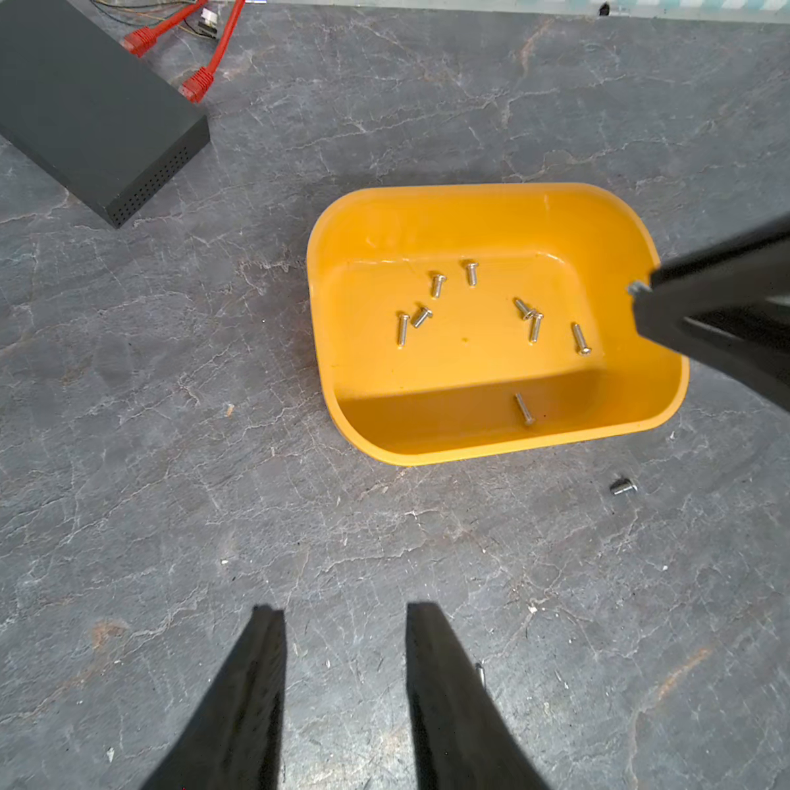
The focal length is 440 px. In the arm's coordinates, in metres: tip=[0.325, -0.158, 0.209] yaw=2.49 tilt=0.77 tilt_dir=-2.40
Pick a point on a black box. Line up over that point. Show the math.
Black box: pixel (32, 67)
Going straight down, the gripper lands at: (286, 561)
Gap right in the picture ~ -0.185 m
Gap up in the picture ~ 0.304 m
Picture right, in the arm's axes = (cos(yaw), sin(yaw)) = (cos(2.49), sin(2.49)) = (-0.795, 0.606)
Picture up, in the arm's axes = (-sin(yaw), cos(yaw)) = (-0.606, -0.795)
Move = gap right * picture right + gap up * picture up = -0.185 * (-0.795, 0.606) + 0.304 * (-0.606, -0.795) = (-0.037, -0.354) m
New position = tip + move = (0.325, -0.158) + (-0.037, -0.354) = (0.288, -0.512) m
Length of the move = sqrt((-0.037)**2 + (-0.354)**2) = 0.356 m
Lined up before moving (within 0.02 m)? 0.356 >= 0.02, so no
